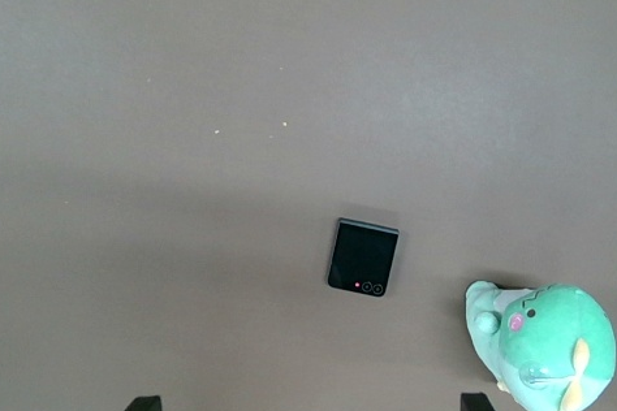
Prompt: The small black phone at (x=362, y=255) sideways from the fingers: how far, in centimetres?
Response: 3.5 cm right

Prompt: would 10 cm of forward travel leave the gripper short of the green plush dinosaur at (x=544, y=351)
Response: Yes

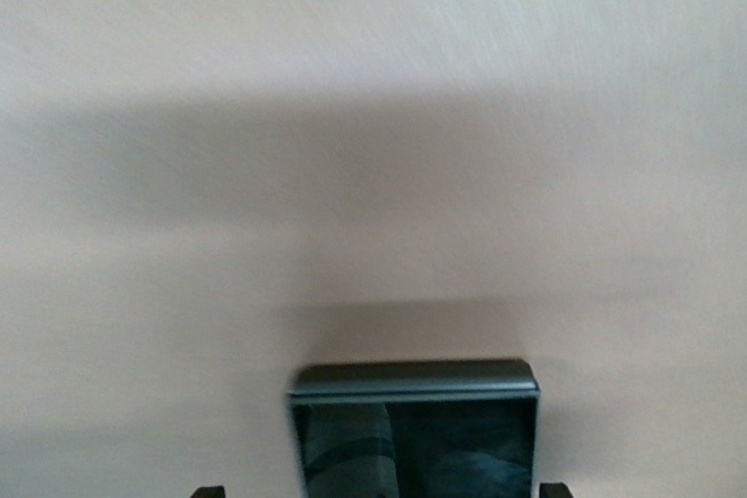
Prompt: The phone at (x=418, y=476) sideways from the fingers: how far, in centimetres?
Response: 1.1 cm right

